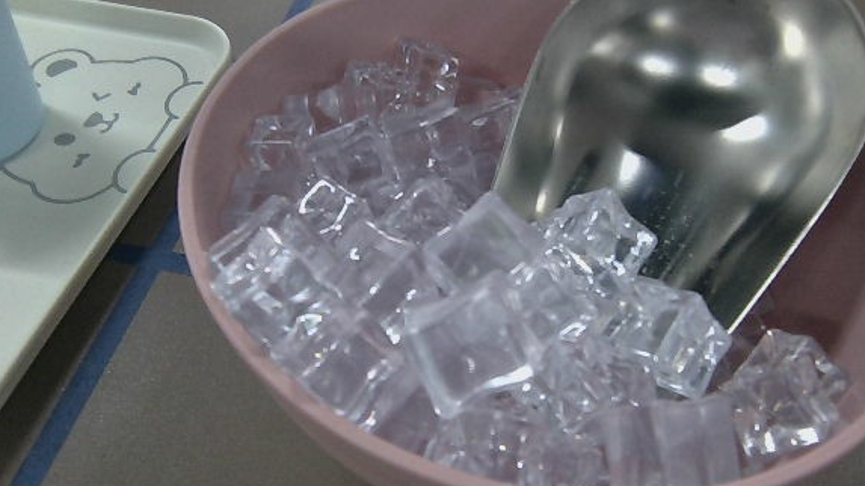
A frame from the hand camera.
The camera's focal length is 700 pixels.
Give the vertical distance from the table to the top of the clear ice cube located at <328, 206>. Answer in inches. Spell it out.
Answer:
three inches
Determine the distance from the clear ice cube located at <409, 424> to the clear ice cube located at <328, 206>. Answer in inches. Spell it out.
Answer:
three inches
